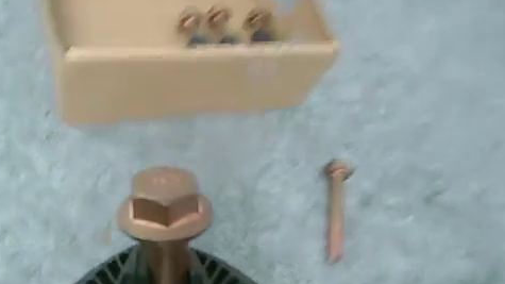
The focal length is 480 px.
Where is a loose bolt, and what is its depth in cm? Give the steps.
Position in the image: (335, 211)
Endpoints: (338, 160), (338, 261)
Apparent span = 261 − 160 = 101 px
Real span ≈ 7.6 cm
Depth = focal length × real span ÷ apparent span = 480 × 7.6 ÷ 101 = 36.1 cm
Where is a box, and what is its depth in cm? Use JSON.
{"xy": [187, 82], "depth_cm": 32.8}
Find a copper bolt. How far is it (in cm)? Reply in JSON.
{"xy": [166, 274], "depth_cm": 11.2}
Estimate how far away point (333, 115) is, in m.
0.399
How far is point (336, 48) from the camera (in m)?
0.331
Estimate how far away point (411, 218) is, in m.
0.371
